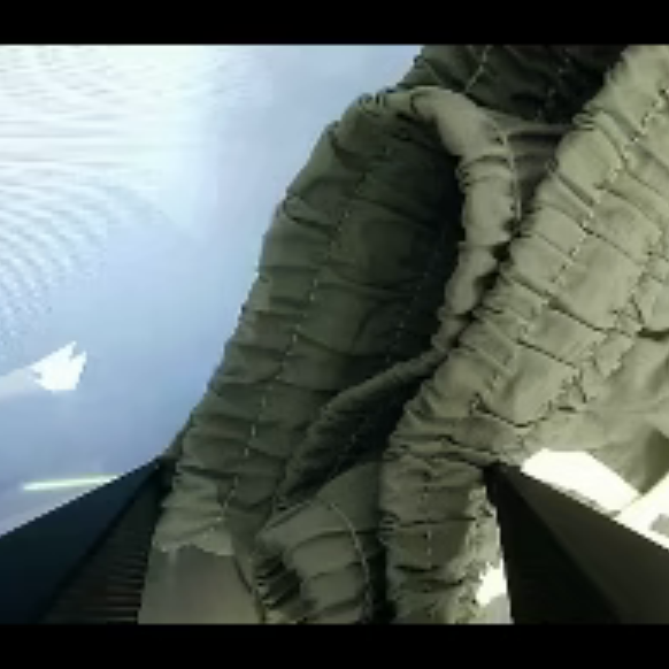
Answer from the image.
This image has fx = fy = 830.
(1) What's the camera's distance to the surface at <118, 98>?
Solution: The distance between the lens and the surface at <118, 98> is 13.5 centimetres.
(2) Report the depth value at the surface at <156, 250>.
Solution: The surface at <156, 250> has a depth from the camera of 14.9 centimetres.
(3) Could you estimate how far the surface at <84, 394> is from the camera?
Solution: The z-distance from the camera to the surface at <84, 394> is 15.3 centimetres.
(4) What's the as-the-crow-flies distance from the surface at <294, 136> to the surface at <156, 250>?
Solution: Measured in 3D, the distance from the surface at <294, 136> to the surface at <156, 250> is 3.3 centimetres.
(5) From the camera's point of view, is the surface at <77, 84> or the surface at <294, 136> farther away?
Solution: Comparing how far the surface at <294, 136> and the surface at <77, 84> are from the camera, the farther is the surface at <294, 136>.
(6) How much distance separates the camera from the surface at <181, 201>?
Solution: In camera coordinates, the surface at <181, 201> has a depth of 14.8 centimetres.
